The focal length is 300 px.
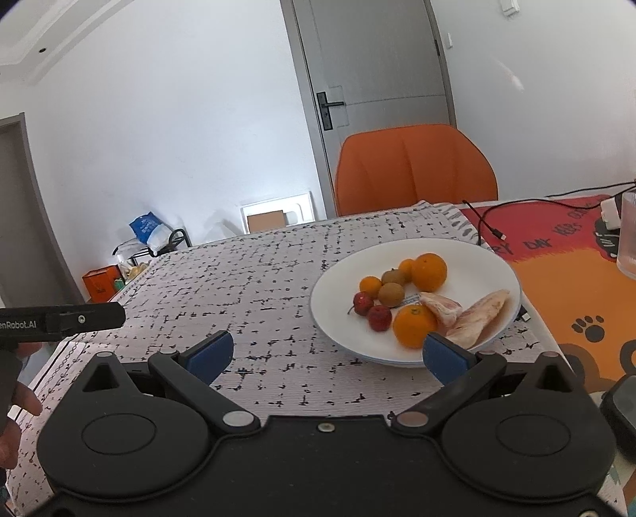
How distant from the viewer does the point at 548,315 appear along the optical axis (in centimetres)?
24.2

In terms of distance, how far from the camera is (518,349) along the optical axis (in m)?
0.211

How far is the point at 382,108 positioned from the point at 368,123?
0.398 feet

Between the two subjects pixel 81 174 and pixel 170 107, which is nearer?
pixel 170 107

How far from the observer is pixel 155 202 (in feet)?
6.138

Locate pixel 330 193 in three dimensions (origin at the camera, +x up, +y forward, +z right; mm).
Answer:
(428, 1795, 27)

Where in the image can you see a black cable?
[489,226]

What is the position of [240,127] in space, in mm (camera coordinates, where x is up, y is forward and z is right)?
(828, 1640, -528)

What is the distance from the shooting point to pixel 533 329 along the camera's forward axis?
0.222 m

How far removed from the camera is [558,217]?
0.427 metres

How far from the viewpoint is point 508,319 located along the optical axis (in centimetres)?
20.1

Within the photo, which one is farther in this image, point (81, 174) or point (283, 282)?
point (81, 174)

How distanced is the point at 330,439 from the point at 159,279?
57.1cm

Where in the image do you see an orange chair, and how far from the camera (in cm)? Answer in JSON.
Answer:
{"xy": [413, 170], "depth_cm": 82.3}

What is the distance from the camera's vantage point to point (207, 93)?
60.30 inches

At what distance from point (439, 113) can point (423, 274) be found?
1640mm

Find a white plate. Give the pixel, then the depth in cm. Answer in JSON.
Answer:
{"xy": [493, 259], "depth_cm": 28.3}

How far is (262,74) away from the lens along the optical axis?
1.485 metres

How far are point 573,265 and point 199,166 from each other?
197.3 centimetres

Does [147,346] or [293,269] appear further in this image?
[293,269]
